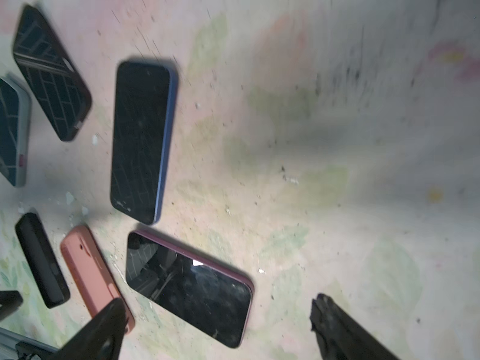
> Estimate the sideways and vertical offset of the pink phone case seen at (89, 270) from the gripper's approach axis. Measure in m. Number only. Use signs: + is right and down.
(-0.179, 0.140)
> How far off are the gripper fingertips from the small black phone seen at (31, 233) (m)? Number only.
0.387
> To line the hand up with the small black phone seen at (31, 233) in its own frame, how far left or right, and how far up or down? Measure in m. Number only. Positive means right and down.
(-0.301, 0.123)
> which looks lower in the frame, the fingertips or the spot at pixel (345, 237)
the fingertips
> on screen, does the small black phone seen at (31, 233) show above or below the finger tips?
above
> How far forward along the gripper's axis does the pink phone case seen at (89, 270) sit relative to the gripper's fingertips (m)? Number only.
0.152
